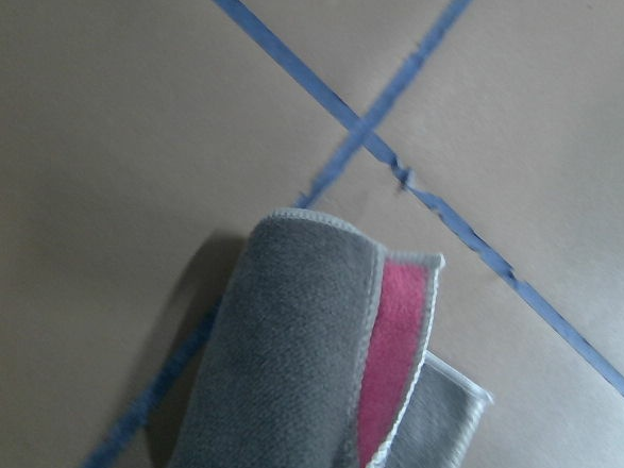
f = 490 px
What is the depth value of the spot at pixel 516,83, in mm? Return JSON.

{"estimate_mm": 307}

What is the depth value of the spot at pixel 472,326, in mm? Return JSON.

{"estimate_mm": 285}

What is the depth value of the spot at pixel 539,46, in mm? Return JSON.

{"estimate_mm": 316}

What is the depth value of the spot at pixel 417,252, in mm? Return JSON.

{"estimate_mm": 274}

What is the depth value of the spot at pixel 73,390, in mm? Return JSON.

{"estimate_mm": 208}

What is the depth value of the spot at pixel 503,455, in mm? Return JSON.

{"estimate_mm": 289}

